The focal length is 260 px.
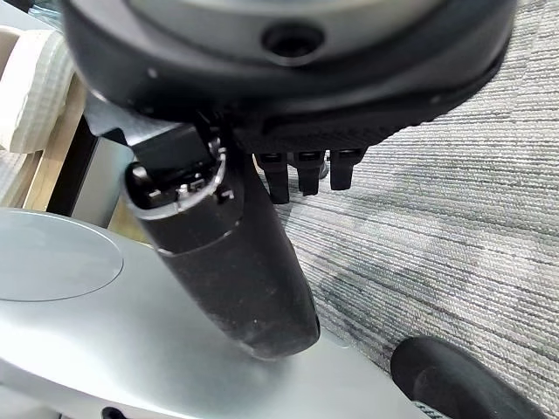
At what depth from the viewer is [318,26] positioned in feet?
0.14

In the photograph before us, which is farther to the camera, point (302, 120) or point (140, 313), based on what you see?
point (140, 313)

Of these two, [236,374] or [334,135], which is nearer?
[334,135]

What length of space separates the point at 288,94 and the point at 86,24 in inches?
1.37

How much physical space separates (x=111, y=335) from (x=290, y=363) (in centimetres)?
7.3

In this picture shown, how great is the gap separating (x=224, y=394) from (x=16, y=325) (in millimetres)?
70

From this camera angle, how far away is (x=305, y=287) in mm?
100

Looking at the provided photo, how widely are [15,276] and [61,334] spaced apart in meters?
0.04

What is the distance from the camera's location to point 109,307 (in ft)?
0.34

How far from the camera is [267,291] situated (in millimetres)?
81

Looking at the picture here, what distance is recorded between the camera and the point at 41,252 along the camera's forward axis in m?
0.12

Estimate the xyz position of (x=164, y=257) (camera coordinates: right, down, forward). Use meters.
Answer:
(-0.027, 0.010, 0.064)

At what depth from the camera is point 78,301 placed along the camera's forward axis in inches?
3.90

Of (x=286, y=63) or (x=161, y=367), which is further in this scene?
(x=161, y=367)

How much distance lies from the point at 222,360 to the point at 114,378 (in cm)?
3.7

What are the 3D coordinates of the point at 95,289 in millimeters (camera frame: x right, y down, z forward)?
(-74, 29, 107)

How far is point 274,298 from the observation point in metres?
0.08

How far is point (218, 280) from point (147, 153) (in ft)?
0.12

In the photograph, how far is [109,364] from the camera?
84mm

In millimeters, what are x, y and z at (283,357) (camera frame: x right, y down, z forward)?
(2, 59, 110)

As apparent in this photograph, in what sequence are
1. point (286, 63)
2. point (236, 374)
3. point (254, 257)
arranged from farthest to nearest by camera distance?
point (236, 374) > point (254, 257) > point (286, 63)

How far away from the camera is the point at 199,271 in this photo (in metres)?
0.07

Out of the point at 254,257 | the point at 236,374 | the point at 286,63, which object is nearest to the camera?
the point at 286,63
